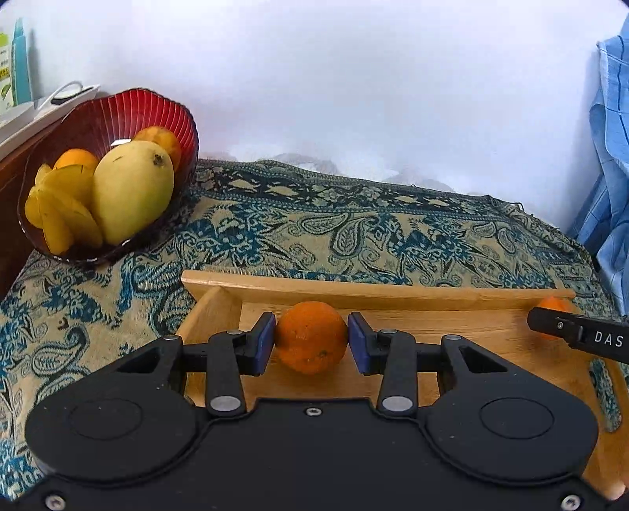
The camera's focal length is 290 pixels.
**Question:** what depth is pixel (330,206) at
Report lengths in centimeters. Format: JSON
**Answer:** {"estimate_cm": 33}

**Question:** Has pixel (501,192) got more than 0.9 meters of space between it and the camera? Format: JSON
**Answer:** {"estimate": false}

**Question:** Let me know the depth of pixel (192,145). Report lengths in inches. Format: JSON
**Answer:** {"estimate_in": 11}

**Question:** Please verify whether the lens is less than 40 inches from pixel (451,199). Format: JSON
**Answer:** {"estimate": true}

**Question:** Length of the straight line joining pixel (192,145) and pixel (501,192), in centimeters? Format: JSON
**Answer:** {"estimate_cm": 53}

